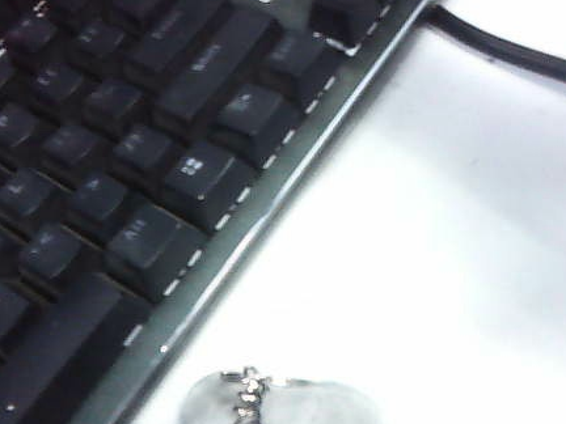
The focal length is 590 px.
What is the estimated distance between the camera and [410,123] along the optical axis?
0.689ft

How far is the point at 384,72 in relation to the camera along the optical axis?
8.83 inches

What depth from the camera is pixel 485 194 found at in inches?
7.53

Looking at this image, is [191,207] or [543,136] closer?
[191,207]

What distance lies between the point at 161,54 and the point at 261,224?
61 mm

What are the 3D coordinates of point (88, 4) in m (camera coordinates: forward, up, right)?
(0.194, 0.067, -0.062)

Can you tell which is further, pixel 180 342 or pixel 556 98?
pixel 556 98

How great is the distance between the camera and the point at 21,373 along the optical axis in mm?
139

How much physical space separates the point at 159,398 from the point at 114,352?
1.03 inches

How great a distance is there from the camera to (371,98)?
21.9 cm

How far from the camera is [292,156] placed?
0.18 m

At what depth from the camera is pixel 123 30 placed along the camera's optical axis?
0.19m

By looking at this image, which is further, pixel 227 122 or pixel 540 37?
pixel 540 37

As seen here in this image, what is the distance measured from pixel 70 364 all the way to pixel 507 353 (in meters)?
0.12

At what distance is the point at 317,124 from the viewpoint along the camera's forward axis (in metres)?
0.18

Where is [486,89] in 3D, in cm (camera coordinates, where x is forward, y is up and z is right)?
(21.4, 4.3, 7.2)

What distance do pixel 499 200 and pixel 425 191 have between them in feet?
0.08

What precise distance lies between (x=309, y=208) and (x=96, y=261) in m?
0.07

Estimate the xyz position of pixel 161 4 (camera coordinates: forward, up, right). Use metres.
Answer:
(0.193, 0.066, -0.039)

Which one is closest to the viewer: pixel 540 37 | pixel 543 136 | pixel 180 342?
pixel 180 342

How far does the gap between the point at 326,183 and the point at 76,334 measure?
95mm

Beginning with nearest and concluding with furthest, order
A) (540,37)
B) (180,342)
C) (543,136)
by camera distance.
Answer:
(180,342), (543,136), (540,37)

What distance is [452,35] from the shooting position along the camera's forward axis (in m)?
0.23
